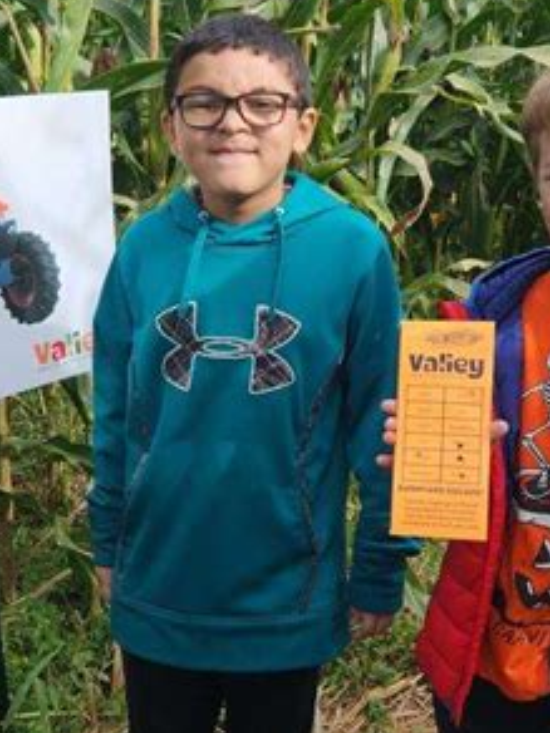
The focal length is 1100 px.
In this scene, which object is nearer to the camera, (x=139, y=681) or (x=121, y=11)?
(x=139, y=681)

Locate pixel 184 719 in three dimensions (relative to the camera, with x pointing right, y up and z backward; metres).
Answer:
(-0.14, -0.54, -1.67)

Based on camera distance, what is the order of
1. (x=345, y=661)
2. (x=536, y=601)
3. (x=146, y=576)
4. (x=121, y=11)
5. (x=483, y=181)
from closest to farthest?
(x=536, y=601) < (x=146, y=576) < (x=121, y=11) < (x=345, y=661) < (x=483, y=181)

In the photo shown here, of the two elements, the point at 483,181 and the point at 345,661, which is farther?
the point at 483,181

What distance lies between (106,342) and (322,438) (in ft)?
1.19

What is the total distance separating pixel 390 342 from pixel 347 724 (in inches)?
49.0

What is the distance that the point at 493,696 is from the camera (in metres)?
1.40

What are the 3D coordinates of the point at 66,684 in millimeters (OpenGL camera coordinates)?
(-458, -700, -2428)

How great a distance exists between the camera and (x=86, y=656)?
249 cm

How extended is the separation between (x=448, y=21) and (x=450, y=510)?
2228 mm

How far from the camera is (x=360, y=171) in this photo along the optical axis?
3086mm

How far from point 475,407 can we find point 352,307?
0.37 m

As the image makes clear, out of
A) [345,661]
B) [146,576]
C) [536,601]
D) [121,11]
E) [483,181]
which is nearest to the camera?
[536,601]

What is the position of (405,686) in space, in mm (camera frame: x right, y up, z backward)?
(313, -767, -2619)

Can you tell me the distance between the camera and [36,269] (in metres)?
1.86

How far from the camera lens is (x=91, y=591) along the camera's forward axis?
2578 millimetres

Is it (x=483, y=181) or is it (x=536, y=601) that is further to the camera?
(x=483, y=181)

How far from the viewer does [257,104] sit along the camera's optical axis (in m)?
1.50

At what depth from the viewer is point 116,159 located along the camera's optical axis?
9.05 ft

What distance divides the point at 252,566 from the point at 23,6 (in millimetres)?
1273

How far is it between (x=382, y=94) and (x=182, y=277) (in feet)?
3.51

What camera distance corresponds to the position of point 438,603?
1.42m

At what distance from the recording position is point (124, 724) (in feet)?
7.77
